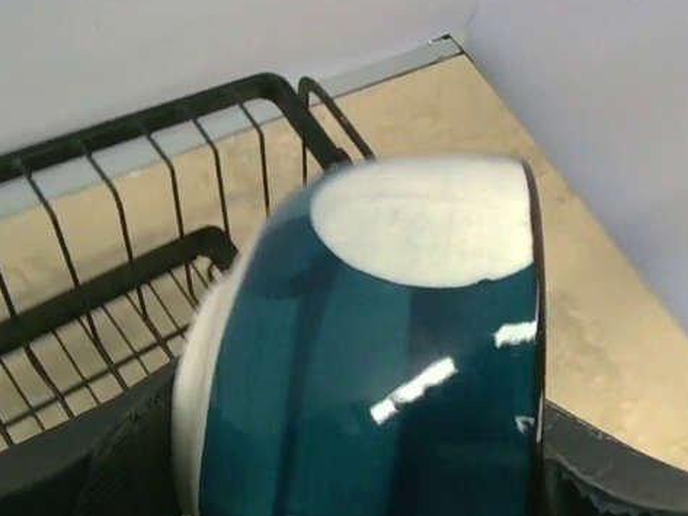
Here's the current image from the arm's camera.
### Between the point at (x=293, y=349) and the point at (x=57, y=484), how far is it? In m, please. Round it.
Around 0.03 m, point to point.

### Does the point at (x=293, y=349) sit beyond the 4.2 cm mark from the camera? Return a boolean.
true

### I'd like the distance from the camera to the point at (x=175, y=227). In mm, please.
Estimated at 513 mm.

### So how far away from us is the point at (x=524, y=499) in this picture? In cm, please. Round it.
Its depth is about 8 cm.

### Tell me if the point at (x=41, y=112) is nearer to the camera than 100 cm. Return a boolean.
true

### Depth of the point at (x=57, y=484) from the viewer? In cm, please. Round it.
Maybe 8 cm.

